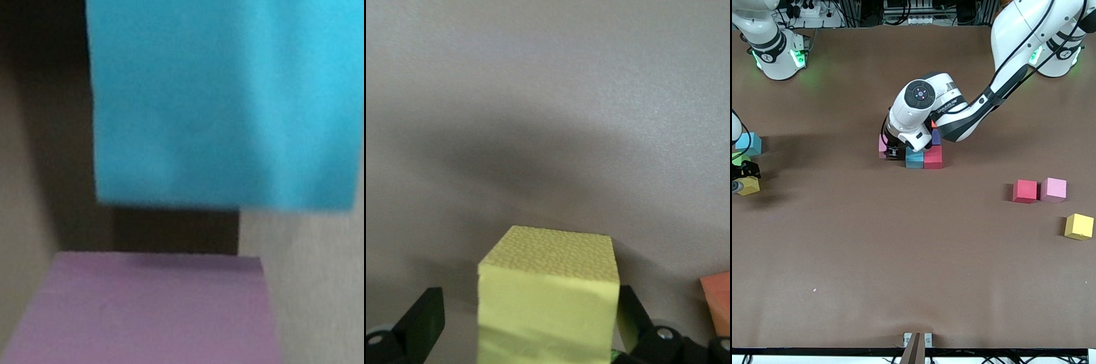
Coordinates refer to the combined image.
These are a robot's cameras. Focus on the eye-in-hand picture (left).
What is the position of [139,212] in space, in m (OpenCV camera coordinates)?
(-0.014, 0.011, 0.211)

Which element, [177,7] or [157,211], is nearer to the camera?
[177,7]

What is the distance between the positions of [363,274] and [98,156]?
0.367 ft

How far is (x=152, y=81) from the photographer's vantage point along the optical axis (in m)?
0.134

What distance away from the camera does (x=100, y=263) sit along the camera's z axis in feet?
0.541

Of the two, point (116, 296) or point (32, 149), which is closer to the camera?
point (116, 296)

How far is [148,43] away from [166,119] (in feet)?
0.055

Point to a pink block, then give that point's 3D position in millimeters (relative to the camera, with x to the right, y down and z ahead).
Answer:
[143,351], at (-8, 36, 129)

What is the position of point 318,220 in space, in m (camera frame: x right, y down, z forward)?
(0.045, 0.013, 0.203)

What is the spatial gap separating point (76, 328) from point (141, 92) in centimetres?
5.5

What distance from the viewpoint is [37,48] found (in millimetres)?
194

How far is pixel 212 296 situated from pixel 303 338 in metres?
0.085

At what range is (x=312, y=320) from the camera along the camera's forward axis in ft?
0.717

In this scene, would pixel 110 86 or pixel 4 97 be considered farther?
pixel 4 97

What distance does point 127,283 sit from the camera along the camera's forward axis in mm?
155

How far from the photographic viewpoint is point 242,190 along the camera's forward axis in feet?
0.462

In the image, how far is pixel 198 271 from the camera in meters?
0.162

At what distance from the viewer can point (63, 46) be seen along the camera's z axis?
193mm
